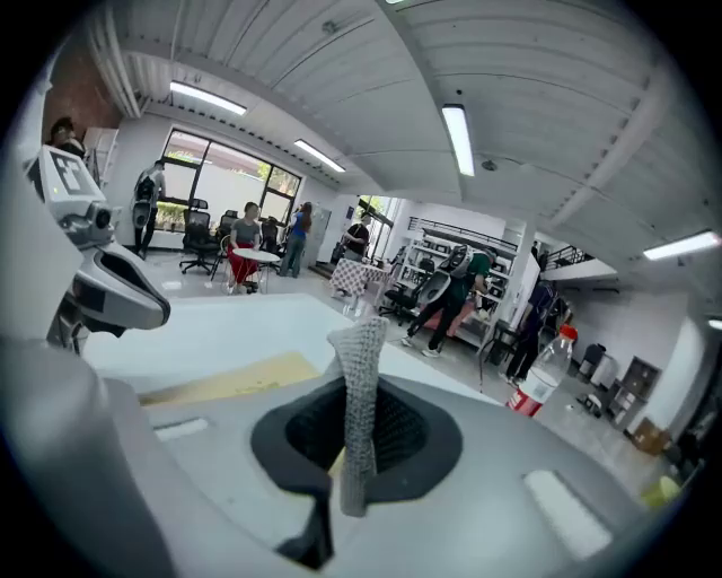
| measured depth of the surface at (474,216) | 621.7 centimeters. |
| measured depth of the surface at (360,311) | 316.6 centimeters. |
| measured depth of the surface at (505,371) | 218.0 centimeters. |
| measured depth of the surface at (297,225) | 346.5 centimeters. |
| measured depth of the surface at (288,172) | 403.9 centimeters. |
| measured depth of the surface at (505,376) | 202.4 centimeters. |
